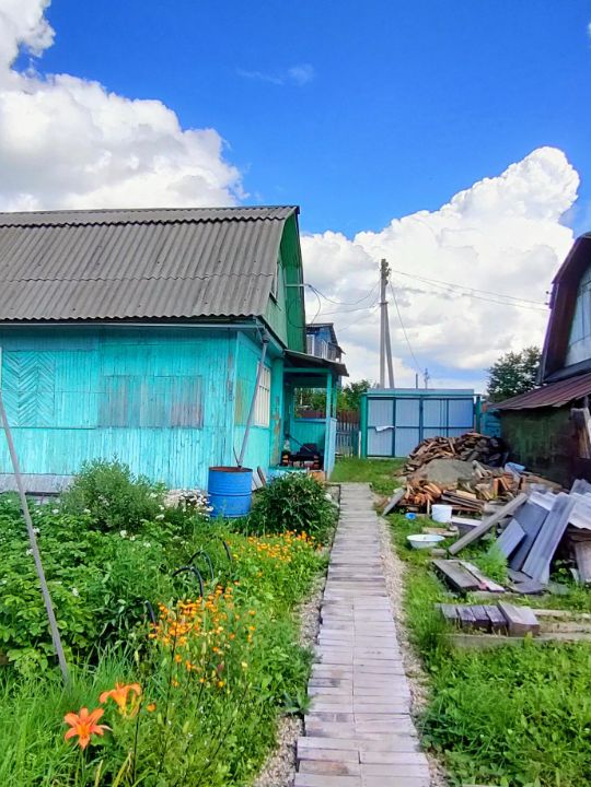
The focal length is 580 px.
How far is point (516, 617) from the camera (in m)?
4.383
